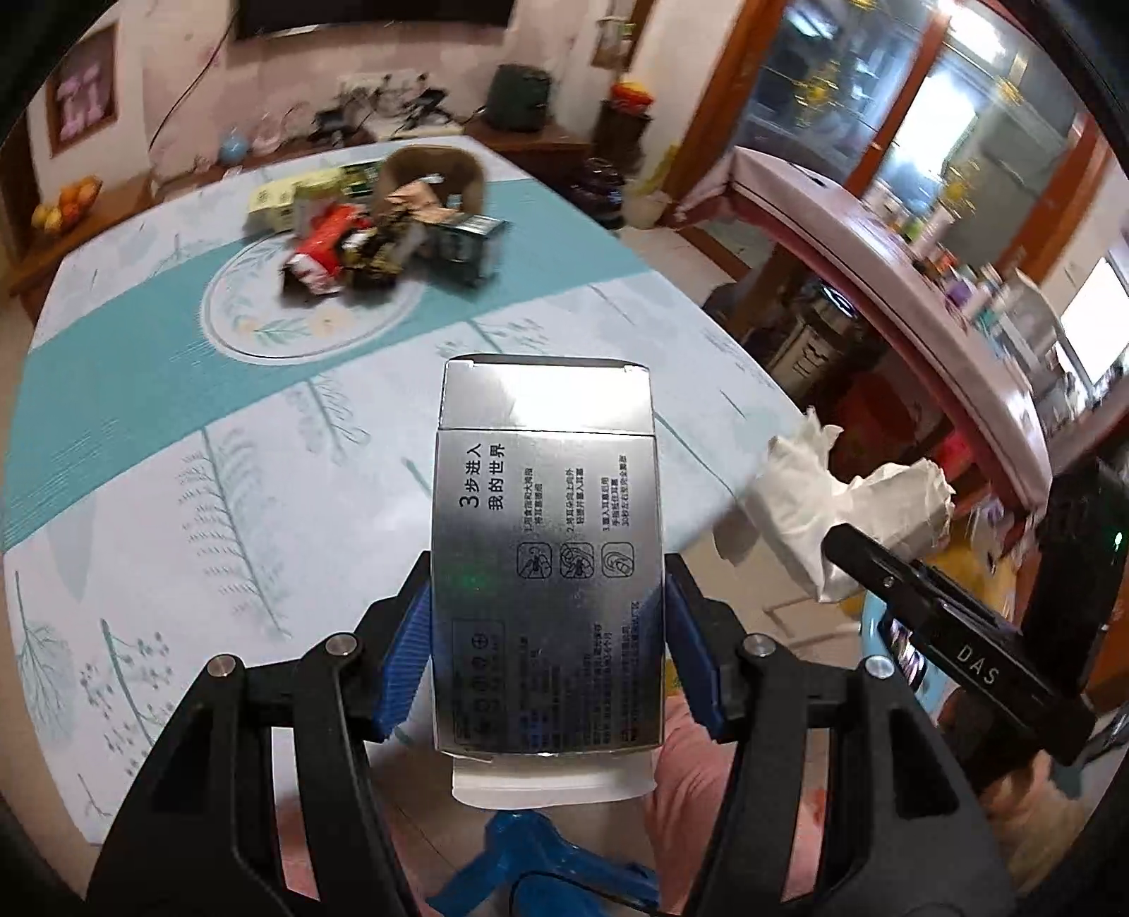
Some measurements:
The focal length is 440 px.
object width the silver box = 59 mm
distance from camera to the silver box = 109 mm
